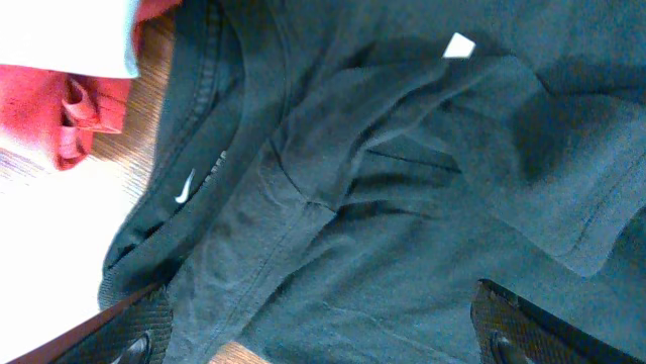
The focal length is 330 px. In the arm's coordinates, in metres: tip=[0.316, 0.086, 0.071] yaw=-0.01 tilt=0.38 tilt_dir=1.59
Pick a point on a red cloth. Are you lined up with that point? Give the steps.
Red cloth: pixel (62, 106)
Spot straight below the gripper: (323, 236)
Offset right in the image ≈ -0.116 m
Offset up in the image ≈ 0.061 m
Image right, in the arm's axes = (cos(yaw), sin(yaw)) = (cos(-0.01), sin(-0.01)) = (1.000, -0.010)
Image up, in the arm's axes = (-sin(yaw), cos(yaw)) = (0.010, 1.000)
Move = offset right · image right + offset up · image up = -0.116 · (1.000, -0.010) + 0.061 · (0.010, 1.000) = (-0.115, 0.062) m
Goal = tip + move = (0.316, 0.086) + (-0.115, 0.062) = (0.201, 0.148) m
Distance to move = √((-0.115)² + 0.062²) = 0.131 m
Lined up (within 0.02 m)? 0.131 ≥ 0.02, so no
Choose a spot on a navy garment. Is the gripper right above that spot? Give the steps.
Navy garment: pixel (411, 173)
Spot straight below the gripper: (323, 236)
Offset right in the image ≈ 0.045 m
Offset up in the image ≈ 0.033 m
Image right, in the arm's axes = (cos(yaw), sin(yaw)) = (cos(-0.01), sin(-0.01)) = (1.000, -0.010)
Image up, in the arm's axes = (-sin(yaw), cos(yaw)) = (0.010, 1.000)
Move = offset right · image right + offset up · image up = 0.045 · (1.000, -0.010) + 0.033 · (0.010, 1.000) = (0.045, 0.033) m
Goal = tip + move = (0.316, 0.086) + (0.045, 0.033) = (0.361, 0.119) m
Distance to move = √(0.045² + 0.033²) = 0.056 m
Lined up (within 0.02 m)? 0.056 ≥ 0.02, so no
